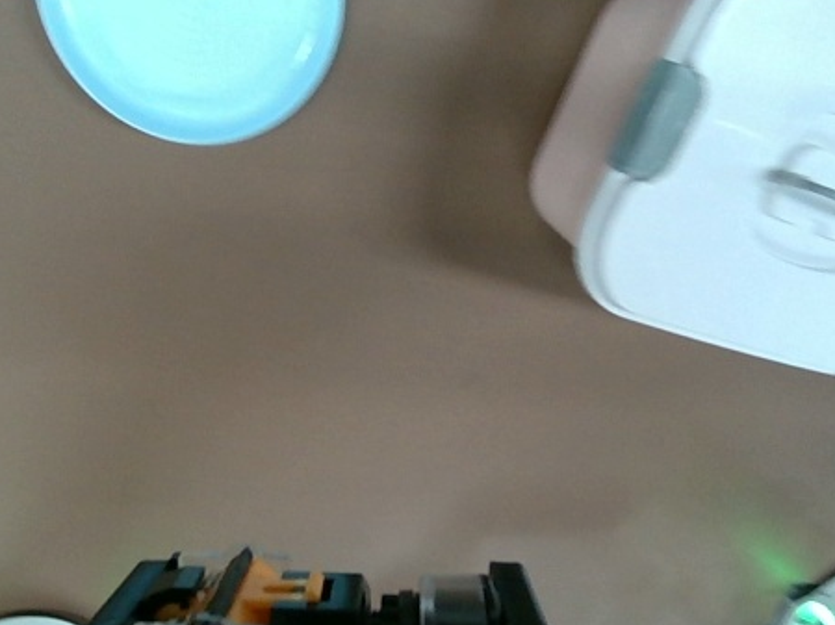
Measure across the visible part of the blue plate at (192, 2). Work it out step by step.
Actual size ≈ 18.7 cm
Edge pixels: (41, 17), (342, 17)
Apparent size = 342 - 41 = 301 px
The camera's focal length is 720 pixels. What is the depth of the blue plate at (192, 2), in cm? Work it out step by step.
Distance = focal length * actual size / apparent size = 720 * 18.7 / 301 = 44.7 cm
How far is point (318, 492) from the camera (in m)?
0.687
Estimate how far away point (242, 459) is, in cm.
64.8
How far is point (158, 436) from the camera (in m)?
0.615
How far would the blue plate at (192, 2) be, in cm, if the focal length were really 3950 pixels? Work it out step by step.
Distance = focal length * actual size / apparent size = 3950 * 18.7 / 301 = 245.4 cm
